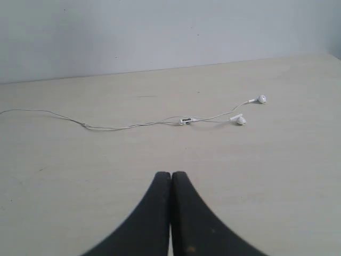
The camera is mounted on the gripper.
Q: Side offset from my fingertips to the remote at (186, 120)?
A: Right: 3.3 centimetres
